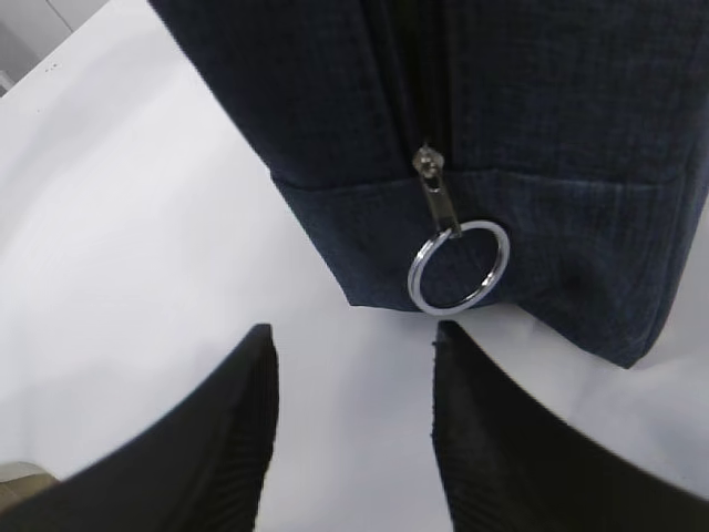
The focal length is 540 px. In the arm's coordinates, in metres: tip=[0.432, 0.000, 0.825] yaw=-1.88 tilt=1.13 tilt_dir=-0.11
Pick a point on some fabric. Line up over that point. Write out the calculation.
Fabric: pixel (569, 105)
Where the gripper would land: (442, 459)
Error right in the image ≈ 0.056 m
Error up in the image ≈ 0.026 m
Image right, in the arm's axes = (cos(yaw), sin(yaw)) = (cos(-1.88), sin(-1.88)) = (-0.304, -0.953)
Image up, in the arm's axes = (-sin(yaw), cos(yaw)) = (0.953, -0.304)
Move = error right × image right + error up × image up = 0.056 × (-0.304, -0.953) + 0.026 × (0.953, -0.304) = (0.008, -0.061) m
Goal = tip + move = (0.432, 0.000) + (0.008, -0.061) = (0.440, -0.061) m
Length of the move = √(0.008² + (-0.061)²) = 0.062 m
Lined up already (within 0.02 m)? 0.062 ≥ 0.02, so no
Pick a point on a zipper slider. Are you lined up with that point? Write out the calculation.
Zipper slider: pixel (429, 161)
Where the gripper would land: (442, 459)
Error right in the image ≈ 0.026 m, ignoring height (the point only appears left of the landing spot because of the viewpoint)
Error up in the image ≈ 0.033 m
Image right, in the arm's axes = (cos(yaw), sin(yaw)) = (cos(-1.88), sin(-1.88)) = (-0.304, -0.953)
Image up, in the arm's axes = (-sin(yaw), cos(yaw)) = (0.953, -0.304)
Move = error right × image right + error up × image up = 0.026 × (-0.304, -0.953) + 0.033 × (0.953, -0.304) = (0.024, -0.035) m
Goal = tip + move = (0.432, 0.000) + (0.024, -0.035) = (0.456, -0.035) m
Length of the move = √(0.024² + (-0.035)²) = 0.042 m
Lined up (within 0.02 m)? 0.042 ≥ 0.02, so no
